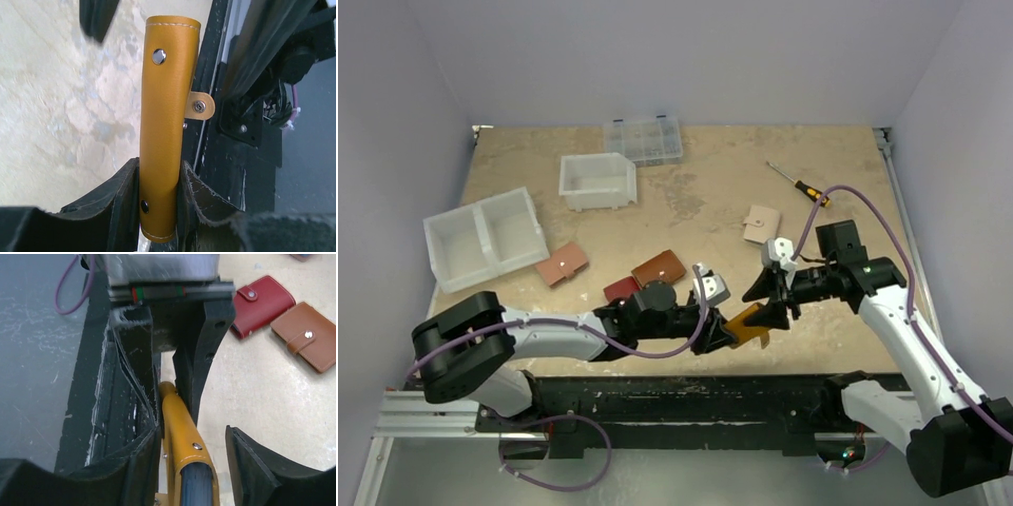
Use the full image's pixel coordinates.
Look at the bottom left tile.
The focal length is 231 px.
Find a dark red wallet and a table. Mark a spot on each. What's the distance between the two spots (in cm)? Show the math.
Dark red wallet: pixel (262, 302), depth ≈ 36.3 cm
Table: pixel (296, 411), depth ≈ 31.2 cm
Gap in the image plane ≈ 16.9 cm
Depth gap = 36.3 − 31.2 = 5.1 cm
Total distance = √(gap in the image plane² + depth gap²) = √(16.9² + 5.1²) = 17.7 cm
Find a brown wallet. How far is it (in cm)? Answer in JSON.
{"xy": [315, 337], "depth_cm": 32.4}
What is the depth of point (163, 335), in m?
0.18
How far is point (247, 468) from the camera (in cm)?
8.7
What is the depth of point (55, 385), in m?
0.37
